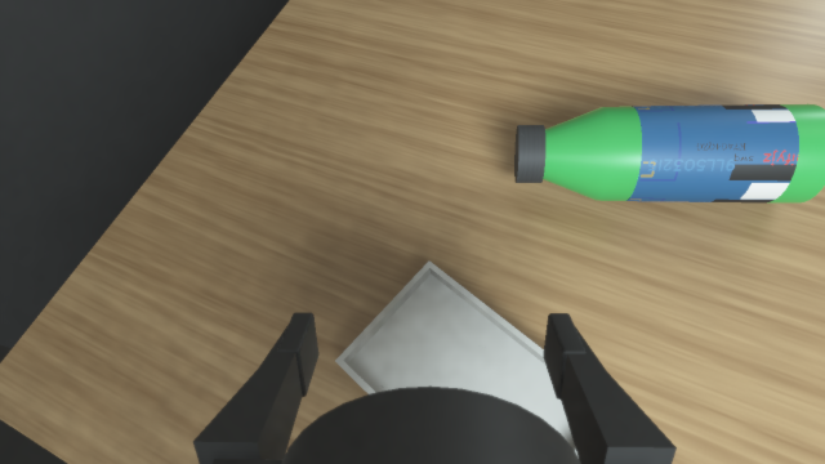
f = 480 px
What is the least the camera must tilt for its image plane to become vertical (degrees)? 62
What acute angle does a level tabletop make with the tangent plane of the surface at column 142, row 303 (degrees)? 0
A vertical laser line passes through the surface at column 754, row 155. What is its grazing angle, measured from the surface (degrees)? 52
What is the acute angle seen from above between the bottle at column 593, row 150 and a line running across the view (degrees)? 5
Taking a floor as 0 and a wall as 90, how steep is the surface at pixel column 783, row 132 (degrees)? 12
